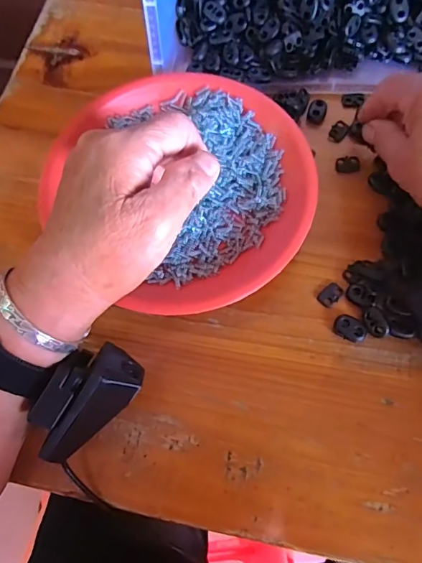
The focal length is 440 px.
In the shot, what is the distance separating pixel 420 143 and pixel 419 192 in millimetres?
29

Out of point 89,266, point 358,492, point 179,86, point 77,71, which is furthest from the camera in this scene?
point 77,71

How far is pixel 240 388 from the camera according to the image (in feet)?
0.961

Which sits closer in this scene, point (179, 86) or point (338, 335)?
point (338, 335)

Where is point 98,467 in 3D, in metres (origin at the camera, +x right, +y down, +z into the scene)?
(-0.073, 0.120, 0.283)

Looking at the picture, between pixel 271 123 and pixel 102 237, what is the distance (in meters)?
0.193

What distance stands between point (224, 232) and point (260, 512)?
187mm

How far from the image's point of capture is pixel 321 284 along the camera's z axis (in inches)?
12.35

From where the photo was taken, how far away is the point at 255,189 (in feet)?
1.090

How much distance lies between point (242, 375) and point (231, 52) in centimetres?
26.5

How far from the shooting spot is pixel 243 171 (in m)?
0.335

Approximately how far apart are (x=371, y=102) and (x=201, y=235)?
6.08 inches

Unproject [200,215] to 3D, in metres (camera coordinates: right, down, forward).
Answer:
(-0.008, -0.049, 0.321)

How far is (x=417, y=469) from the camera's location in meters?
0.270

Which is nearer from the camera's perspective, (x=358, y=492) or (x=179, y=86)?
(x=358, y=492)

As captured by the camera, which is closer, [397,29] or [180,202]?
[180,202]

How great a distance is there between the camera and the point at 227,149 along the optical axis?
0.337 meters

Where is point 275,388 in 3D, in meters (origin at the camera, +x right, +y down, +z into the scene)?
(0.043, 0.071, 0.291)

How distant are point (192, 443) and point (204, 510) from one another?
0.040 metres

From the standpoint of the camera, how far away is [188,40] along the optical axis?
376 millimetres

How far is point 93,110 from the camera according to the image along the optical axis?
0.339m

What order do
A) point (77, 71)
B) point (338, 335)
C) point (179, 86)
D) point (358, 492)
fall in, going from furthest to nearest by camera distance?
point (77, 71) → point (179, 86) → point (338, 335) → point (358, 492)

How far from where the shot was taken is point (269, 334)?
30.2 cm
